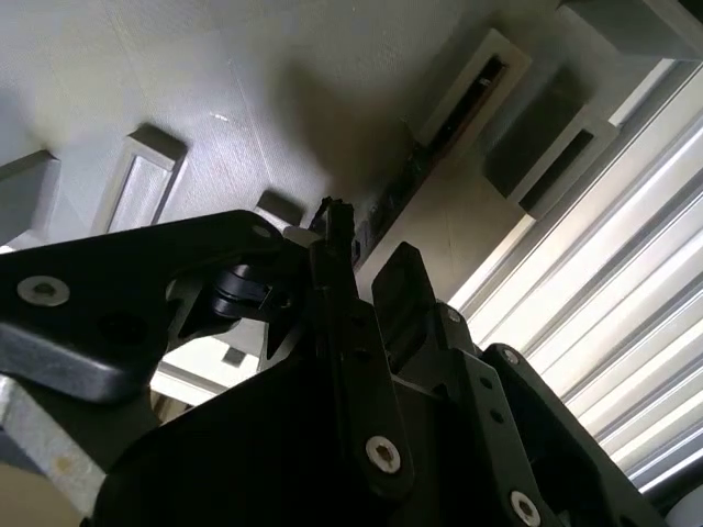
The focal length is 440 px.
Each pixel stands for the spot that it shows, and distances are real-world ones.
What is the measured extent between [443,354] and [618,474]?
1.60 inches

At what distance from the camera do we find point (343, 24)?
134mm

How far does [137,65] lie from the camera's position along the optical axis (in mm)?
138

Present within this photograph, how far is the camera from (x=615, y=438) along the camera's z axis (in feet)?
0.796

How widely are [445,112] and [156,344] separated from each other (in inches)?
3.94

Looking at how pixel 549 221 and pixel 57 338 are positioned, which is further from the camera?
pixel 549 221

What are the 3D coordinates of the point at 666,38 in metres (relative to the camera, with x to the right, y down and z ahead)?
(0.079, -0.056, 0.108)

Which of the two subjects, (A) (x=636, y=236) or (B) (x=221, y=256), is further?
(A) (x=636, y=236)

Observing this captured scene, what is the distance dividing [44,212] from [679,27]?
0.205m

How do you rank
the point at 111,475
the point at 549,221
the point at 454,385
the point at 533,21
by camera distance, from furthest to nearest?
the point at 549,221 → the point at 533,21 → the point at 454,385 → the point at 111,475

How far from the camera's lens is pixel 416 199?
141mm

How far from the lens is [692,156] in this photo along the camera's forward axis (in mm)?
162

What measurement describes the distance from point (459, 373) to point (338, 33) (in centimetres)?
10.8

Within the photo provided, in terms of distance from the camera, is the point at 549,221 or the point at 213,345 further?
the point at 213,345

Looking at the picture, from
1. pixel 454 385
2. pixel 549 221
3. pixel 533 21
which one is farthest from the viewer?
pixel 549 221

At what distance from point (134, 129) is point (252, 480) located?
131mm

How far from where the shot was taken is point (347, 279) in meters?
0.103

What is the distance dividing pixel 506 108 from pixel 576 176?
0.032 m

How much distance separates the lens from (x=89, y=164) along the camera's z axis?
0.505 ft

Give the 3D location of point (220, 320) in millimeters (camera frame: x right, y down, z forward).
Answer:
(-30, 13, 99)

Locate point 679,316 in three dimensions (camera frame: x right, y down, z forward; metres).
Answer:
(0.153, 0.025, 0.200)

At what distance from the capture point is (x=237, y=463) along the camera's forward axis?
6.1 cm

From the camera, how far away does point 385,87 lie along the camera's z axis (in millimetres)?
143
